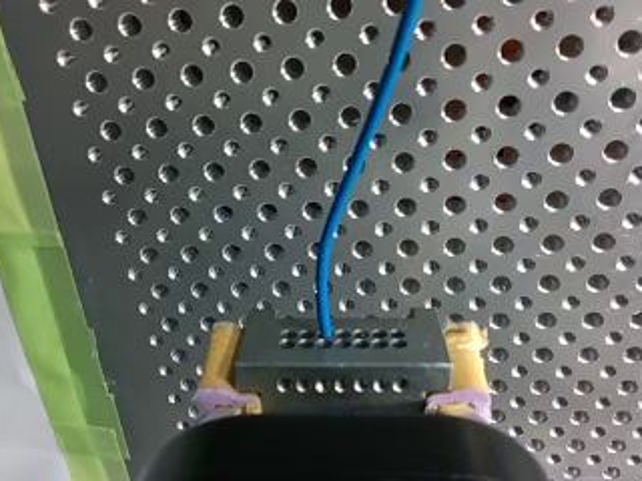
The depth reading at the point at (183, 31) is 232 mm.
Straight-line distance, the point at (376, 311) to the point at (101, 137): 143 mm.
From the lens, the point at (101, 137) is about 258 mm away.
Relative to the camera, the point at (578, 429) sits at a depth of 300 mm.
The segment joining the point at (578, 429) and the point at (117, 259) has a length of 242 mm.
